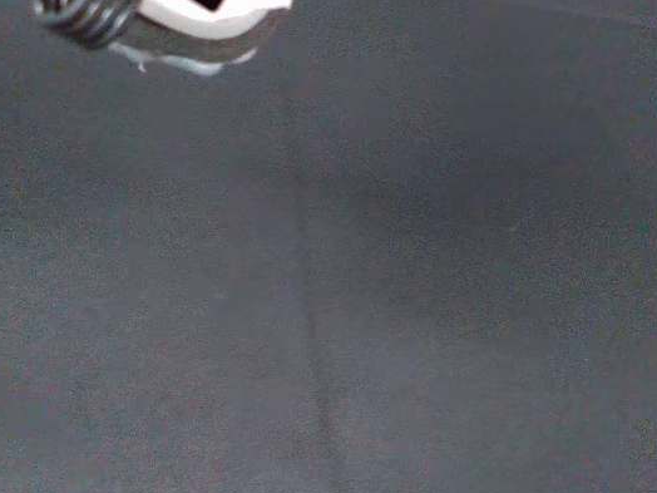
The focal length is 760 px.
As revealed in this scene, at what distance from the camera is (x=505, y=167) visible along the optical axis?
0.445 meters

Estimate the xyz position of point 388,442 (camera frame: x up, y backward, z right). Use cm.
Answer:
(-7.8, -30.6, 2.4)

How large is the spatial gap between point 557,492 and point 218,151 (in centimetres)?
22.6

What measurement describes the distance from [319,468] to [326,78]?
25.3cm

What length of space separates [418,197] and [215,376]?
0.524 feet

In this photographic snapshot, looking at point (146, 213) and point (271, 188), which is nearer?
point (146, 213)

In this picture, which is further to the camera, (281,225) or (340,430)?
(281,225)

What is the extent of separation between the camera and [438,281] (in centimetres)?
37.1

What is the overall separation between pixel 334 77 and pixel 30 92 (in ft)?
0.571

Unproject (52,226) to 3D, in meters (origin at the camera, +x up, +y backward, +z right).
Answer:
(0.009, -0.337, -0.122)

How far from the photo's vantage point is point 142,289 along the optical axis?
32.6 centimetres

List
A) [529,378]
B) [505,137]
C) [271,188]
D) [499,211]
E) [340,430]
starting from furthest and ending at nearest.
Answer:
[505,137], [499,211], [271,188], [529,378], [340,430]

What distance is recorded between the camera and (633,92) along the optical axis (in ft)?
1.765

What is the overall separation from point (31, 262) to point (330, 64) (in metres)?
0.231

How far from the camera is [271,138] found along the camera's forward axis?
412mm

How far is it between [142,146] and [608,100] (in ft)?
1.040

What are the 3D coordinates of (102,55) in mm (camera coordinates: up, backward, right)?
(106, -425, -126)

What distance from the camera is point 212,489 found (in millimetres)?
275

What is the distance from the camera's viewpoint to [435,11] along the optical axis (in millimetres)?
549

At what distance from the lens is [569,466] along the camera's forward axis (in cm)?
31.9

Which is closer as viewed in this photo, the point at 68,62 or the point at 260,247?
the point at 260,247

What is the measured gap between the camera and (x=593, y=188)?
45.1cm

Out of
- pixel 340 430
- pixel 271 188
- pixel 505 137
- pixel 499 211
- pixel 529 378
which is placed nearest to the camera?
pixel 340 430
